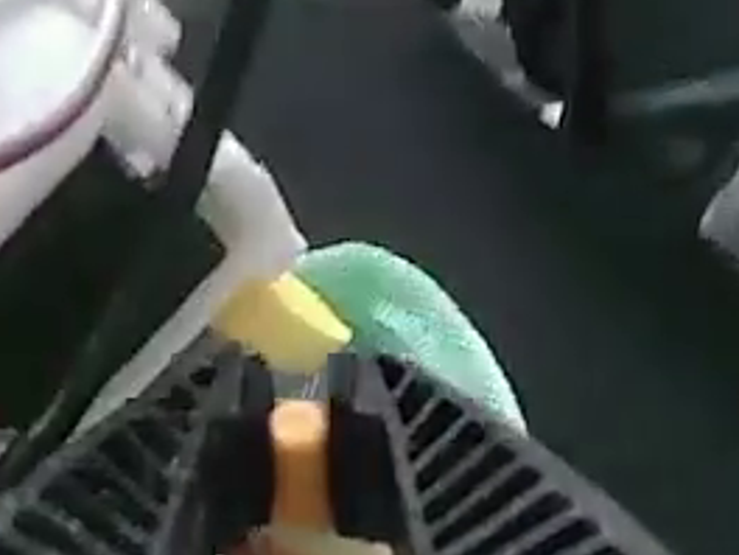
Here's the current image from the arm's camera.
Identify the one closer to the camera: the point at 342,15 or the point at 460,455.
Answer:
The point at 460,455
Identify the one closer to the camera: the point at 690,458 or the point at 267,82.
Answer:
The point at 690,458
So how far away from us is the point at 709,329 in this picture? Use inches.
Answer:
Roughly 21.6 inches
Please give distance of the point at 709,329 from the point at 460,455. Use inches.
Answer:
Roughly 17.9 inches
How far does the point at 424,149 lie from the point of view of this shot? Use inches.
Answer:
Roughly 24.4 inches
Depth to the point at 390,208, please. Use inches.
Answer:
Roughly 22.6 inches
